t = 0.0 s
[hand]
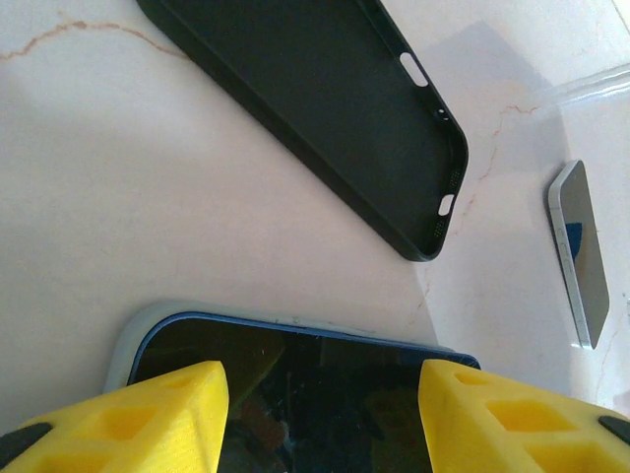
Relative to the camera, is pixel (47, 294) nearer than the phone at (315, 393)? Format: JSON {"estimate": true}
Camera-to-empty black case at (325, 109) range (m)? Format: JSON {"estimate_m": 0.138}
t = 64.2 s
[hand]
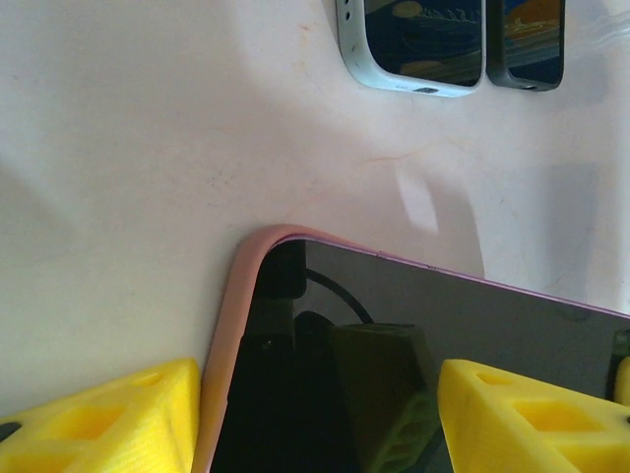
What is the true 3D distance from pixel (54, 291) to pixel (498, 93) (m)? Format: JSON {"estimate_m": 0.197}
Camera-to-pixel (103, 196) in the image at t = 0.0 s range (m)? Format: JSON {"estimate_m": 0.093}
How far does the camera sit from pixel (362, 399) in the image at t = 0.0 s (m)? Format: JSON {"estimate_m": 0.142}
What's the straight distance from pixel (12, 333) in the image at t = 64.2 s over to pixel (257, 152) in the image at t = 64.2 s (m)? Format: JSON {"estimate_m": 0.067}
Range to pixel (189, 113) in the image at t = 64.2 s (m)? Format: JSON {"estimate_m": 0.092}
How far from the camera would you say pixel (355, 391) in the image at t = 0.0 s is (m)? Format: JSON {"estimate_m": 0.139}
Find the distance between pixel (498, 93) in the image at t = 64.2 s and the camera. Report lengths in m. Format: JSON {"estimate_m": 0.188}
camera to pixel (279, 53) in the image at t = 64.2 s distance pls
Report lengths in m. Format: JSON {"estimate_m": 0.107}
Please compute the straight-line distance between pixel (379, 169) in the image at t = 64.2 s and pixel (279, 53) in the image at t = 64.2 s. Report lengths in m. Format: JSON {"estimate_m": 0.051}
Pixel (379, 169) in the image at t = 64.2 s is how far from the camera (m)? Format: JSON {"estimate_m": 0.136}
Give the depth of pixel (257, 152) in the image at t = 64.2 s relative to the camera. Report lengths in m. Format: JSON {"estimate_m": 0.104}
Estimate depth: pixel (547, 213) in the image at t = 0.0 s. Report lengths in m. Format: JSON {"estimate_m": 0.282}
